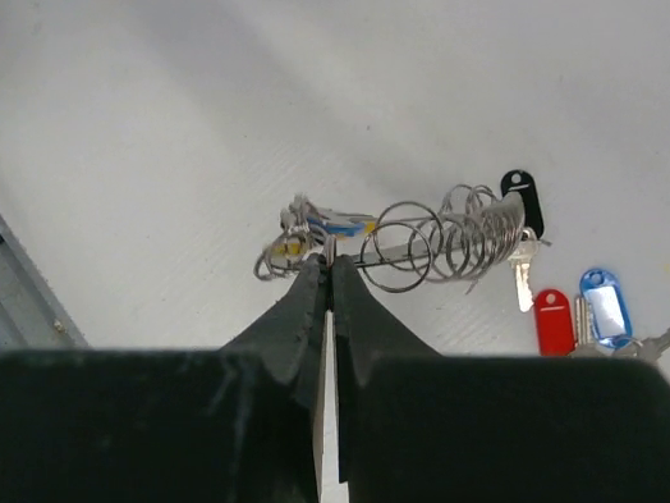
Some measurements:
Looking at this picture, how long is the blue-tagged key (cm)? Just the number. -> 4.8
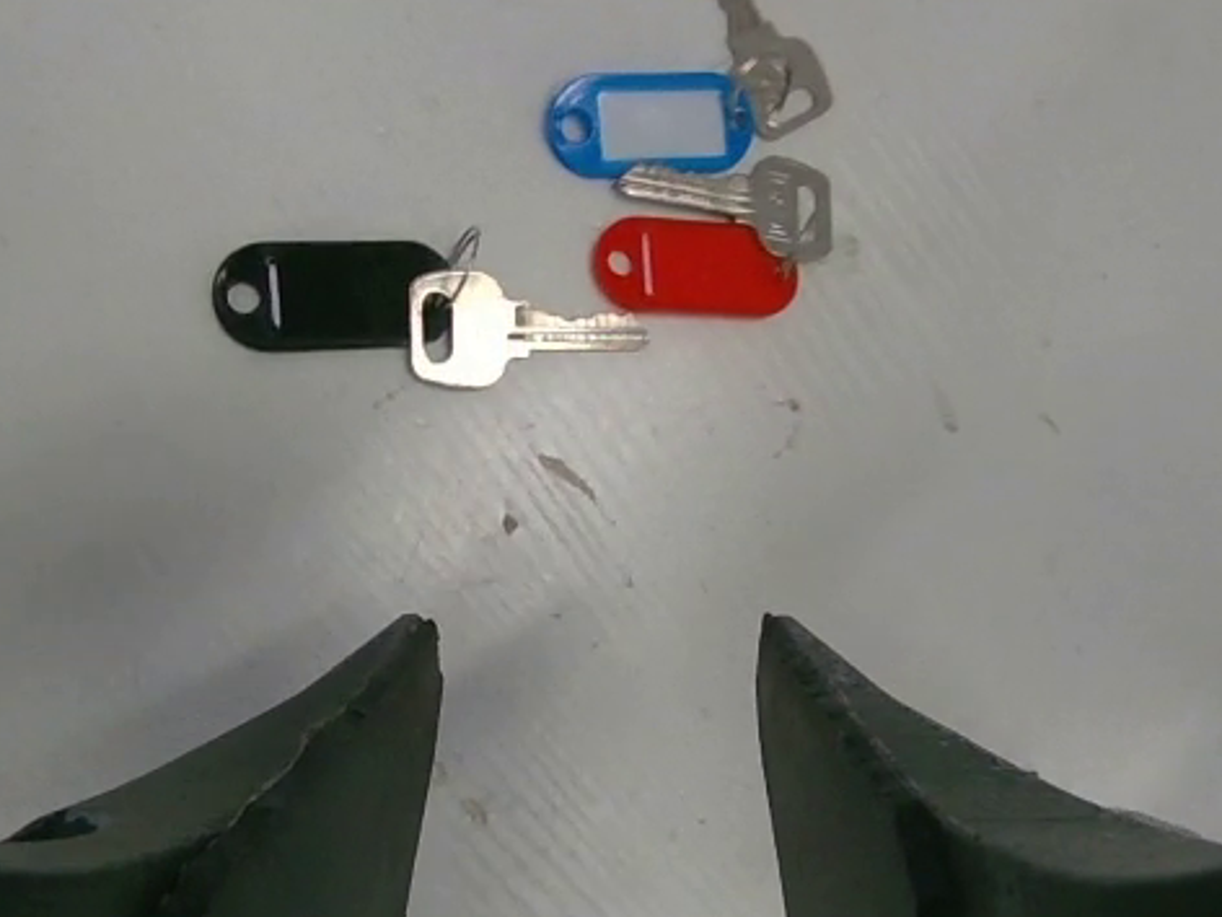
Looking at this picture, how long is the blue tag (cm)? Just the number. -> 4.9
